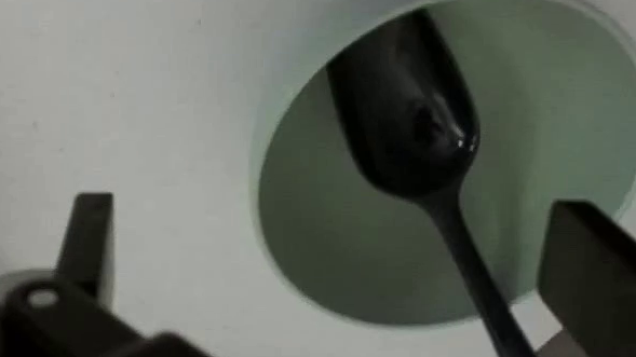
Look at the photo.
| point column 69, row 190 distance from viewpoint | 35.0 centimetres. |
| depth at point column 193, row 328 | 41.5 centimetres. |
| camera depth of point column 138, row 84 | 32.9 centimetres. |
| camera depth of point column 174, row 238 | 37.9 centimetres. |
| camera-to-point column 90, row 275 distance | 12.2 centimetres. |
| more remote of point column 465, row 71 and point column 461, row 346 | Point column 461, row 346. |
